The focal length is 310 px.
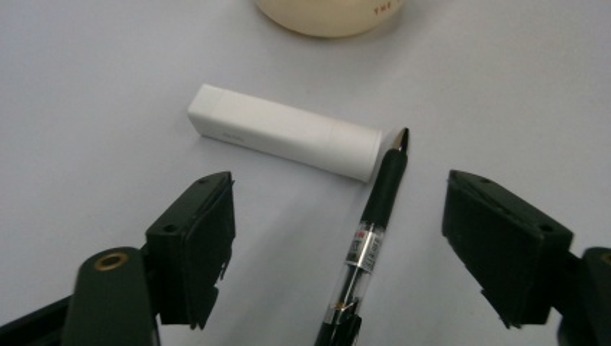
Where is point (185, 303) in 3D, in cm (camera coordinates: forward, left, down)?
(6.6, 2.6, 2.8)

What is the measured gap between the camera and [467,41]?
19.2cm

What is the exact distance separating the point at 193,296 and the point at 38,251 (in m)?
0.12

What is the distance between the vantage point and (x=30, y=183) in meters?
0.15

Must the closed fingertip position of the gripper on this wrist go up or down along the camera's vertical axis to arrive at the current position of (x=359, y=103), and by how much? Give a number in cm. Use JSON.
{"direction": "up", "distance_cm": 4.6}

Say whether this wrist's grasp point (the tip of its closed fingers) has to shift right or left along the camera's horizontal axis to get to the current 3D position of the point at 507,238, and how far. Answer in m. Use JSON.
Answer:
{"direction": "right", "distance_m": 0.037}

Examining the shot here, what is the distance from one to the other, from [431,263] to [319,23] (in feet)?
0.45

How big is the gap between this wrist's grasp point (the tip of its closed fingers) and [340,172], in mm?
31

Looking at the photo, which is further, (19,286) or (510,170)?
(510,170)

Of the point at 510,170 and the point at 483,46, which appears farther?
the point at 483,46

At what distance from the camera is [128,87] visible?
0.568 feet

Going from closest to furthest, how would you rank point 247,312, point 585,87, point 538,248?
point 538,248 → point 247,312 → point 585,87

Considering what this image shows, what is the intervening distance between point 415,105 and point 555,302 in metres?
0.12

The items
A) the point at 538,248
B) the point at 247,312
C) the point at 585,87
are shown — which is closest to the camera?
the point at 538,248

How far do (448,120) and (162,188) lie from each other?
0.494 ft

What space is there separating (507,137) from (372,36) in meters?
0.10

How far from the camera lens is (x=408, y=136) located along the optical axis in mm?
159

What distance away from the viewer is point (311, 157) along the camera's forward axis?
14.1 cm

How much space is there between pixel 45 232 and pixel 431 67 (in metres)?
0.21

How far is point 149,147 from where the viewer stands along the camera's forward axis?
6.21 inches

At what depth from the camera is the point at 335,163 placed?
13.9cm

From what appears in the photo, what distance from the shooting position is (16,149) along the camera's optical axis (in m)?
0.16

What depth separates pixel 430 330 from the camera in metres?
0.12

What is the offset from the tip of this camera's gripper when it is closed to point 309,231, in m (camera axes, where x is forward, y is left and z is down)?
(0.028, 0.008, 0.019)

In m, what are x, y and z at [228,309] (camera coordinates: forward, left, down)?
(0.128, 0.032, 0.056)

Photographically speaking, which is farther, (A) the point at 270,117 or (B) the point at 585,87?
(B) the point at 585,87

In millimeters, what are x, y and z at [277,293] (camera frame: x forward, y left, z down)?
(131, 12, 50)
